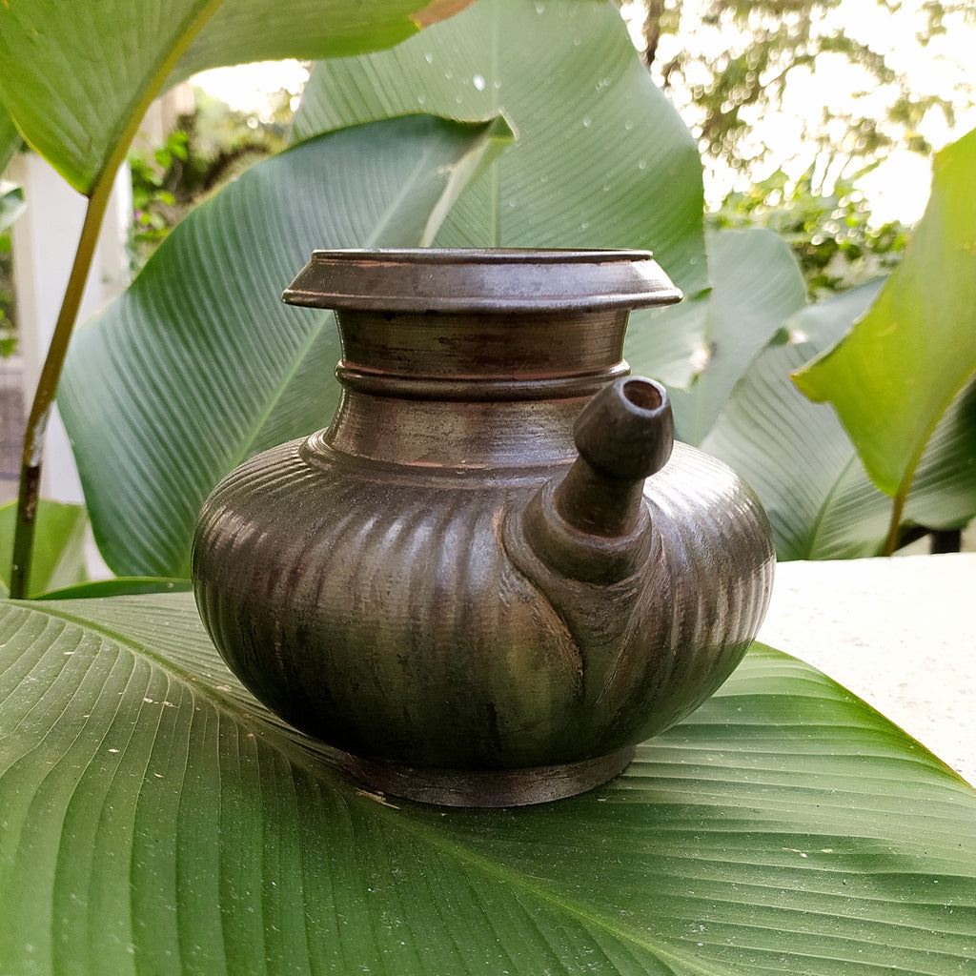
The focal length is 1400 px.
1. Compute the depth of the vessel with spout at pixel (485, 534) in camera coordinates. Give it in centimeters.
Roughly 31.7 cm from the viewpoint.
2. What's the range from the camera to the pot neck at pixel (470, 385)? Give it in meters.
Roughly 0.334 m from the viewpoint.
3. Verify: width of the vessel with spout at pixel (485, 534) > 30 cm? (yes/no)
No
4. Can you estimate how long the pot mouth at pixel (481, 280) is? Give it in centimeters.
I'd put the pot mouth at pixel (481, 280) at 8.9 cm.
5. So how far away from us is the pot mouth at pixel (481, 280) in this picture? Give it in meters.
Approximately 0.323 m.
